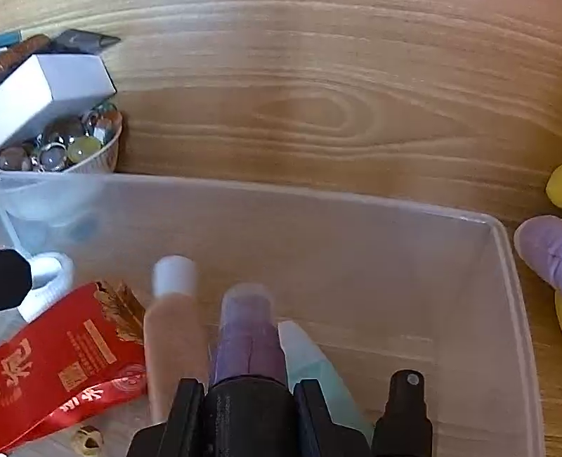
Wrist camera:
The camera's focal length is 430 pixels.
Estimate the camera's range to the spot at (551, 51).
around 20.1cm
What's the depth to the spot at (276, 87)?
around 26.7cm
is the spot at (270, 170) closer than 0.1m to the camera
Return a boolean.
false
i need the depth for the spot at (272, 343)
around 12.0cm
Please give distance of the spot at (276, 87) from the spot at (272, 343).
around 19.1cm
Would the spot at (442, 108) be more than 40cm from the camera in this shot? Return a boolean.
false
